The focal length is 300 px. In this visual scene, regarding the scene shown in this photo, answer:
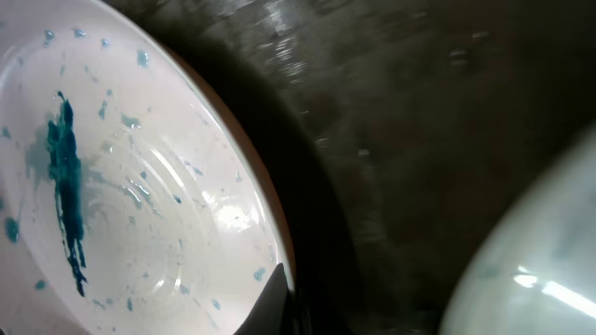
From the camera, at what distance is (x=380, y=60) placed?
7.3 centimetres

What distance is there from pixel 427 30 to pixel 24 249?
184 millimetres

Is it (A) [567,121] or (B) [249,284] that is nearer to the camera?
(A) [567,121]

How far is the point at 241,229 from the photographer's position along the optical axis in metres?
0.09

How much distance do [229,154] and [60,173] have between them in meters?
0.08

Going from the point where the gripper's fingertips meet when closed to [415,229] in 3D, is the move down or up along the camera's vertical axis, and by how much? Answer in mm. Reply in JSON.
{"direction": "up", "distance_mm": 18}

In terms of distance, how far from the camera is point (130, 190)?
10.0 cm

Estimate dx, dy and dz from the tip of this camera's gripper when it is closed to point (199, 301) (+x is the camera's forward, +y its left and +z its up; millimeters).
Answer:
(6, 32, -11)

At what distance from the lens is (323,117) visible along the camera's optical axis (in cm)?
8.2

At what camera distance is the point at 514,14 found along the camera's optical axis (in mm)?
61

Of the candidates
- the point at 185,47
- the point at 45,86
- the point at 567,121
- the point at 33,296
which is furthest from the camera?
the point at 33,296

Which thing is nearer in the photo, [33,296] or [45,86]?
[45,86]

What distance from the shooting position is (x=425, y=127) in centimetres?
7.3

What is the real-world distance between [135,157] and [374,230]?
0.08 m

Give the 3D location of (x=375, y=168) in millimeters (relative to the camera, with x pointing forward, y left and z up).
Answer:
(81, -21, -1)

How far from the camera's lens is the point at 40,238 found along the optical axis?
0.428 ft

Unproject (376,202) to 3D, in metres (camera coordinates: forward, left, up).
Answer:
(0.083, -0.022, -0.010)

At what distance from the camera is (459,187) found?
0.244ft

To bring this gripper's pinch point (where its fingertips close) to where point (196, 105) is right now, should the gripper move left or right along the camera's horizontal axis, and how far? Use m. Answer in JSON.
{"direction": "left", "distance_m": 0.026}

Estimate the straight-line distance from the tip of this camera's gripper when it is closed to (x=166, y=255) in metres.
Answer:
0.04

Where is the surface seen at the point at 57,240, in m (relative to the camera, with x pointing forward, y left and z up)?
(0.126, 0.100, -0.031)

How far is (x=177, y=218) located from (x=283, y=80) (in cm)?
5.4

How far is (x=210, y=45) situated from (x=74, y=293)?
123 millimetres

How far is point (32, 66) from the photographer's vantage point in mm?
103

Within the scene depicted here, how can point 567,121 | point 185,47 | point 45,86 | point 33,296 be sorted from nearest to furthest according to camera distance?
point 567,121, point 185,47, point 45,86, point 33,296

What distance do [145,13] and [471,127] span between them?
9.2 centimetres

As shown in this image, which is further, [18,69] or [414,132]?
[18,69]
